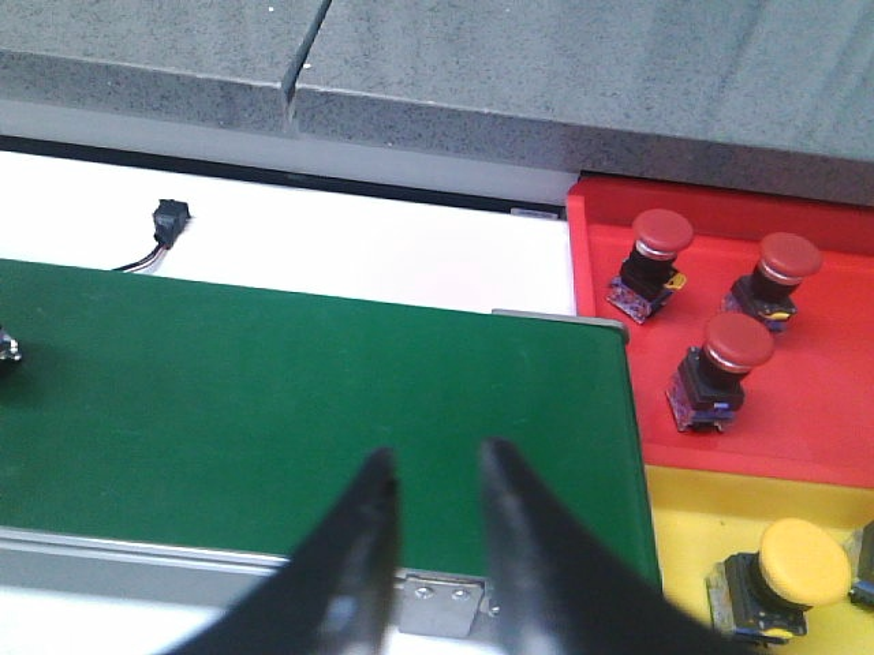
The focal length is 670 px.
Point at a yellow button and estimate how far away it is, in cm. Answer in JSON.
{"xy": [806, 565], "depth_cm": 28.9}
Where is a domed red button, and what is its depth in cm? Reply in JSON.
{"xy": [663, 231], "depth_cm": 42.6}
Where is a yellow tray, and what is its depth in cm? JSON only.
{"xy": [712, 517], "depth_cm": 38.2}
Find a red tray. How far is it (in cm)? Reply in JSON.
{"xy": [802, 426], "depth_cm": 42.7}
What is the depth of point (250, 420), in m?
0.322
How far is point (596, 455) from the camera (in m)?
0.327
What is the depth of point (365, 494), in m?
0.093
